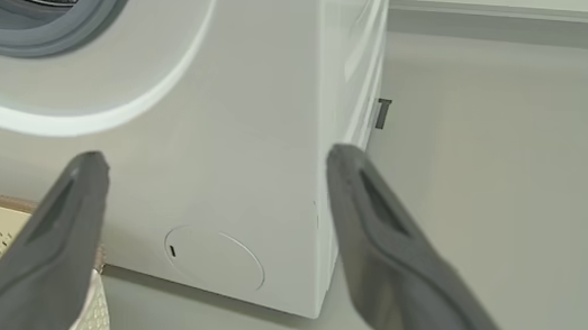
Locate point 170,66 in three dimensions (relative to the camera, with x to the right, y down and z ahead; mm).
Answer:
(-97, -76, 427)

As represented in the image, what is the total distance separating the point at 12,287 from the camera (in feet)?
0.250

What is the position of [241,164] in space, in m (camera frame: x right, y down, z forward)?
(-0.044, 0.000, 0.460)

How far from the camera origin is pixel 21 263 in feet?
0.262

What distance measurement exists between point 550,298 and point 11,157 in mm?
578

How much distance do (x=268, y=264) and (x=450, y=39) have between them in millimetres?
674

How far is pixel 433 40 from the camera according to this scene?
3.427 ft

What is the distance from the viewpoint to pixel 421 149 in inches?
32.56

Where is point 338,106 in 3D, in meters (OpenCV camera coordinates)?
(0.034, -0.047, 0.450)

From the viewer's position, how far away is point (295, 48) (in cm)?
36.9

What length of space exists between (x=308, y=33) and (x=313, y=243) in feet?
0.681

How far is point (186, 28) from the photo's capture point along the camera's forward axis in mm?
398

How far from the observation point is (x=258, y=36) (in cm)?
37.1

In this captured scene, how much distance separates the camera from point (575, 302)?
2.105 ft

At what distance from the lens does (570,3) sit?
3.134 ft
